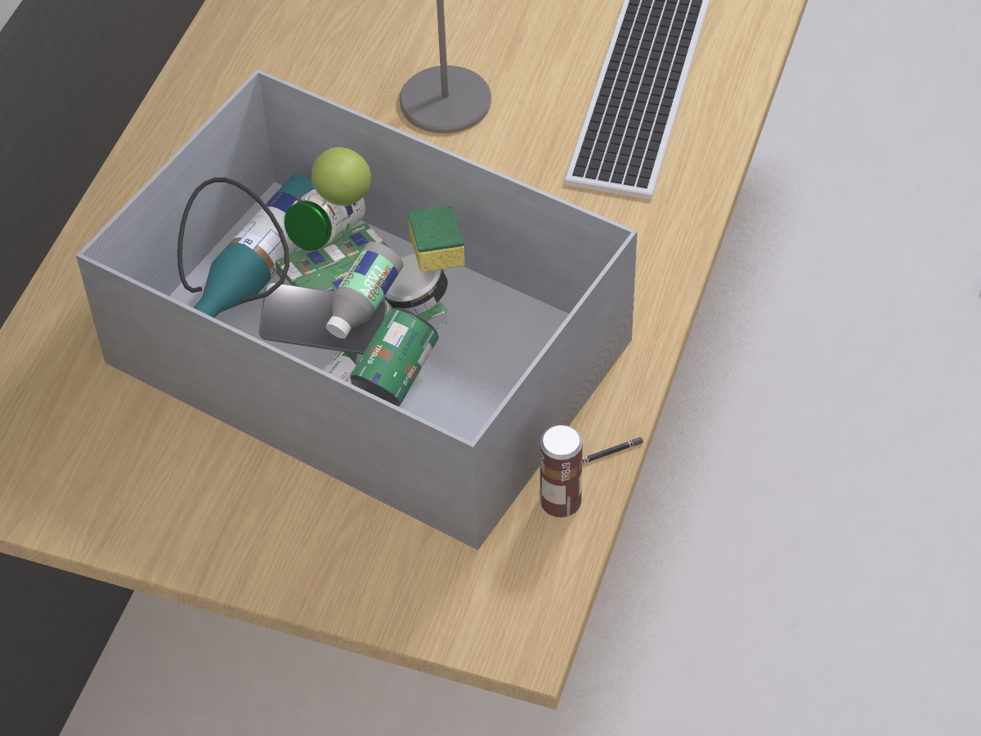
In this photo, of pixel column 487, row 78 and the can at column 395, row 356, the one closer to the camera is the can at column 395, row 356.
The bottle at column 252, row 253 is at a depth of 2.83 meters.
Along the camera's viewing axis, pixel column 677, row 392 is 3.84 meters out.
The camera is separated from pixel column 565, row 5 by 3.24 meters.
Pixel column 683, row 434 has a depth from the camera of 3.78 meters.
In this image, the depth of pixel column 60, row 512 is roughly 2.66 meters.
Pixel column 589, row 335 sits 2.65 meters from the camera.
